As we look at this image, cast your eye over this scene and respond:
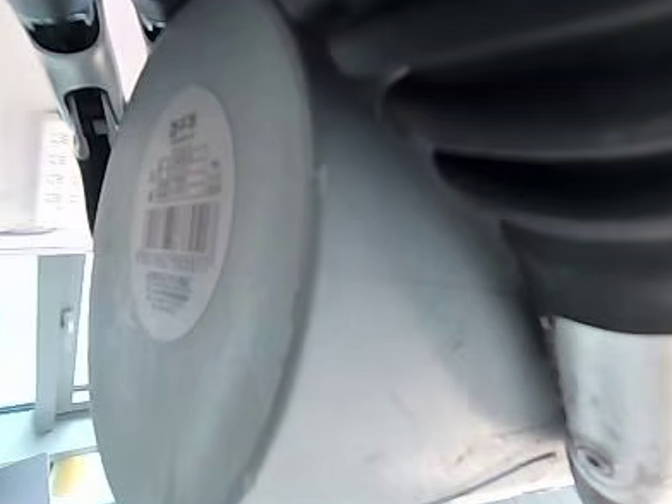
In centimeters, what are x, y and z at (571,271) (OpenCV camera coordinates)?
(2.9, 0.2, 6.6)

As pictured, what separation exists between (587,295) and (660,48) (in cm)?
3.2

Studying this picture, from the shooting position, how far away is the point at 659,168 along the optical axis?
5.3 centimetres

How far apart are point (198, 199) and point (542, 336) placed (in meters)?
0.057

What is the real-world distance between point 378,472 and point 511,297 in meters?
0.031

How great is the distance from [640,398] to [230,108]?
0.068 meters

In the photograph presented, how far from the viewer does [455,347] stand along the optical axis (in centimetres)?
7.3

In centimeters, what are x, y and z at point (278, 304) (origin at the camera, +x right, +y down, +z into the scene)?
(-0.7, 0.6, 6.5)

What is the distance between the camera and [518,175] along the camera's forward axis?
6.1cm

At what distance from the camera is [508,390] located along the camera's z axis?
79mm

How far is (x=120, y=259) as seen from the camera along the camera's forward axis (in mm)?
98

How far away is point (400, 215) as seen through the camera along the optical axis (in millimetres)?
67

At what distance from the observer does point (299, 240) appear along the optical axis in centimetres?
6.3

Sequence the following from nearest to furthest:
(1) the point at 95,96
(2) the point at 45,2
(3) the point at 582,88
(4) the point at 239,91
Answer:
(3) the point at 582,88 → (4) the point at 239,91 → (2) the point at 45,2 → (1) the point at 95,96

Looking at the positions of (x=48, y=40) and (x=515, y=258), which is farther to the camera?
(x=48, y=40)

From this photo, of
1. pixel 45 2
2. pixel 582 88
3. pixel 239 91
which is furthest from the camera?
pixel 45 2

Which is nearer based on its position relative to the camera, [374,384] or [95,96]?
[374,384]

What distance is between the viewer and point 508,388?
0.079 m

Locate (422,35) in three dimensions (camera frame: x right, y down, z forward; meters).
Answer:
(0.009, -0.023, 0.052)

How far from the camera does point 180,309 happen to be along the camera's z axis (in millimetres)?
81

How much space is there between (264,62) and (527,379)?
60 mm

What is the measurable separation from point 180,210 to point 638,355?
0.067m
